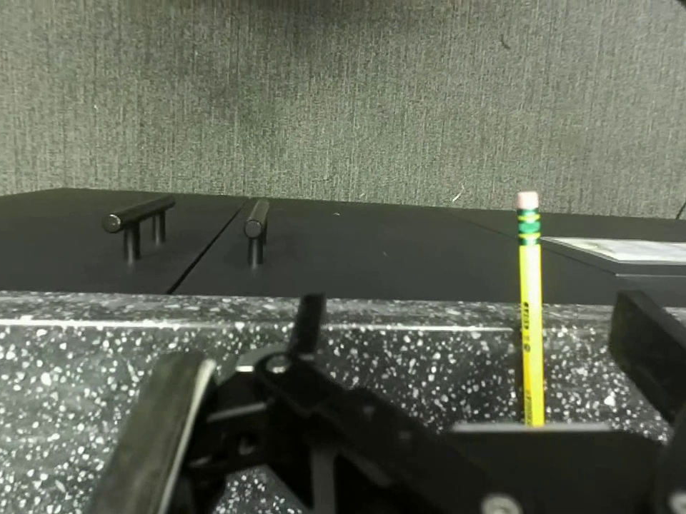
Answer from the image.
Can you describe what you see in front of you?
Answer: A yellow pencil with a pink eraser stands upright near a black, white-speckled surface, with dark mechanical parts in the foreground. Behind it are black panels with two dark bar handles, and a grey textured surface fills the background. A flat item with a pale face is partly visible at the right edge.
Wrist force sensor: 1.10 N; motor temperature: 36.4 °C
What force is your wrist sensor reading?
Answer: My wrist force sensor reads 1.10 N.
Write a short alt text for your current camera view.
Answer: A yellow pencil standing upright by a speckled dark surface, with black panels and bar handles behind it.
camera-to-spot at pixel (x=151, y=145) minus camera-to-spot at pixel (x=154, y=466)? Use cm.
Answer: ~93.4 cm
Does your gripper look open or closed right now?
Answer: It looks open, with a wide gap between the dark parts on either side.
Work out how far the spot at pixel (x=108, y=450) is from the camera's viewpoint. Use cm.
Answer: ~19.4 cm
